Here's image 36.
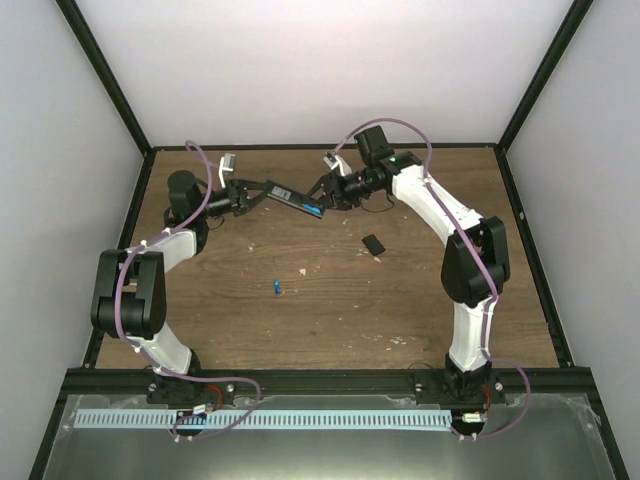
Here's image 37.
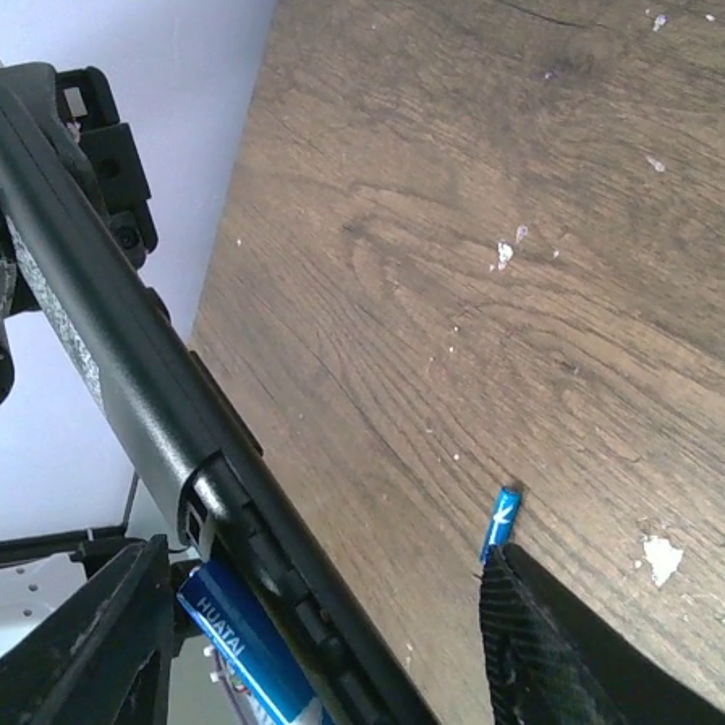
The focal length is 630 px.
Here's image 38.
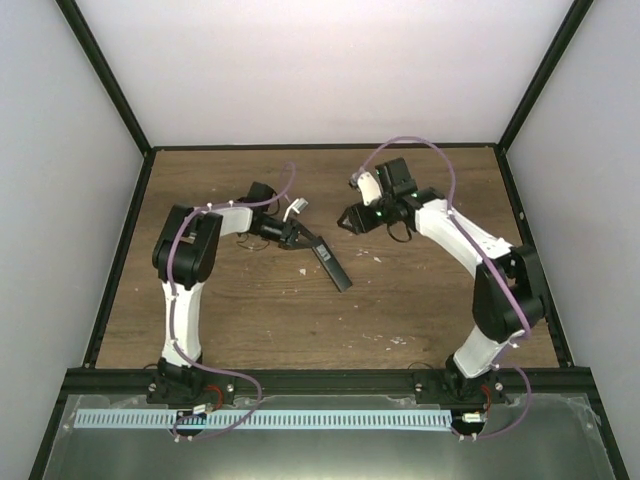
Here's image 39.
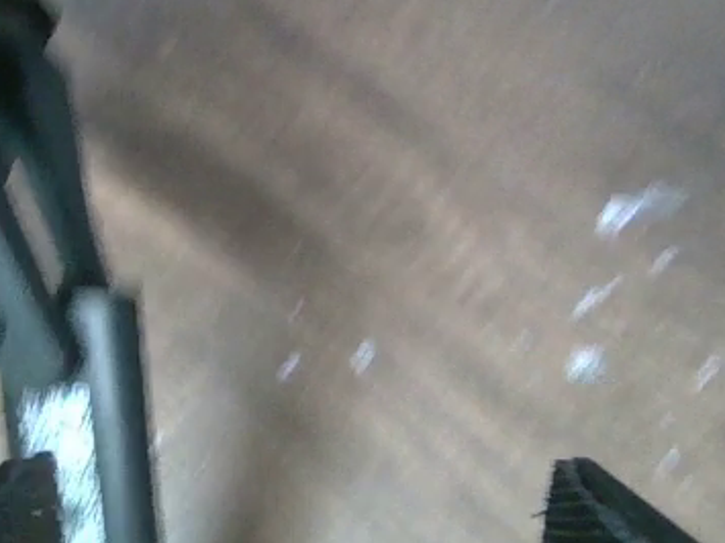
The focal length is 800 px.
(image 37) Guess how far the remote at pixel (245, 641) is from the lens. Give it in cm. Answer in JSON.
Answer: {"estimate_cm": 8.8}
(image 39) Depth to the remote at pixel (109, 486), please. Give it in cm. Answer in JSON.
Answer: {"estimate_cm": 18.1}
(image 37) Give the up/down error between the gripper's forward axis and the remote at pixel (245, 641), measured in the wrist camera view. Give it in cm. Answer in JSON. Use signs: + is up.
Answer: {"up_cm": -0.2}
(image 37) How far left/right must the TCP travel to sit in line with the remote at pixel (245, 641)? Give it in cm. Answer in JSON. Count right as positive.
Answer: {"right_cm": -1.5}
